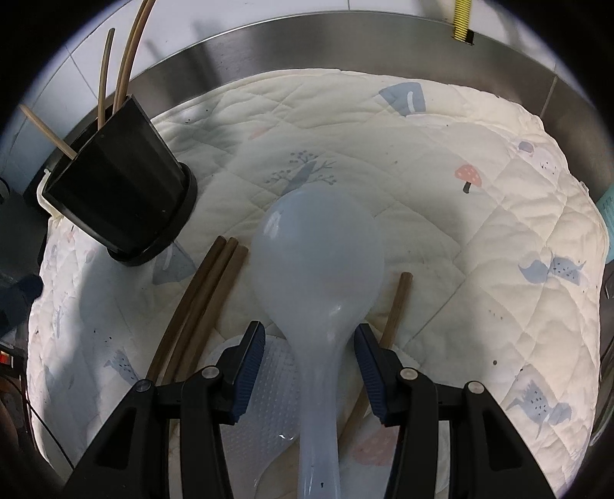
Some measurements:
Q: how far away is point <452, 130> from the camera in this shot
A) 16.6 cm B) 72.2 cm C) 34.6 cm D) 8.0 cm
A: A
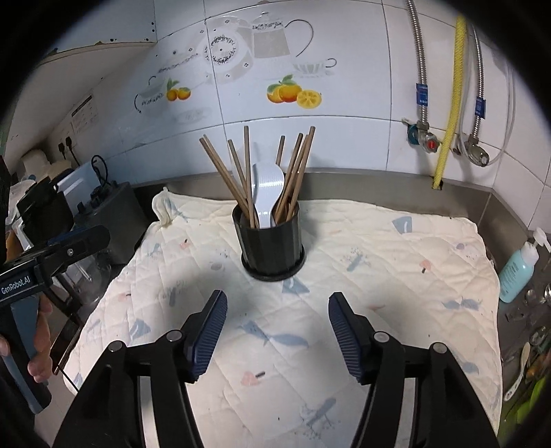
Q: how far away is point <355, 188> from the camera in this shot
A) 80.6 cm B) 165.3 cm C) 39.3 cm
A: C
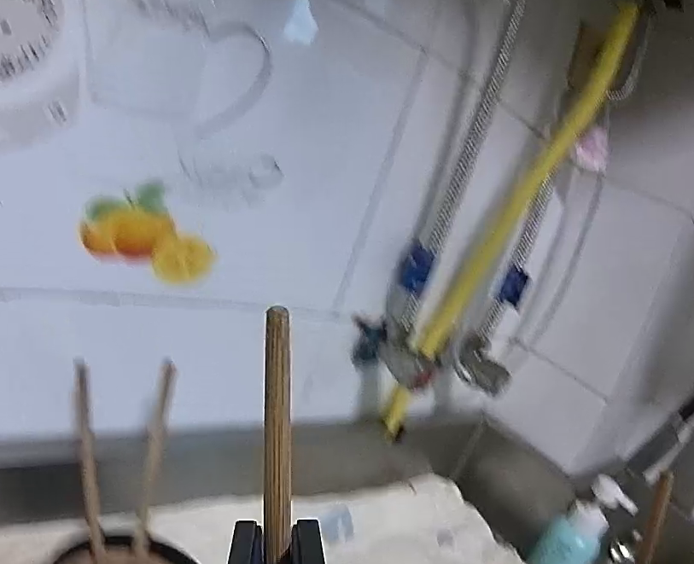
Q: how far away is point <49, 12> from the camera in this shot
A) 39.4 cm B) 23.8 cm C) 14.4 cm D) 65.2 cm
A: B
